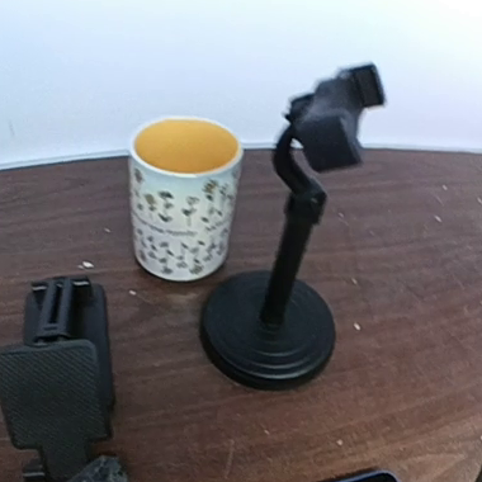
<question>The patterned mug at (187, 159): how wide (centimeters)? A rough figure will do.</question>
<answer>8 centimeters.</answer>
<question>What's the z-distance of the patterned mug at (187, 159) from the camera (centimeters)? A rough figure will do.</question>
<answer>35 centimeters.</answer>
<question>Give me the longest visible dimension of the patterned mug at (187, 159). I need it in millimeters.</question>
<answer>139 millimeters.</answer>
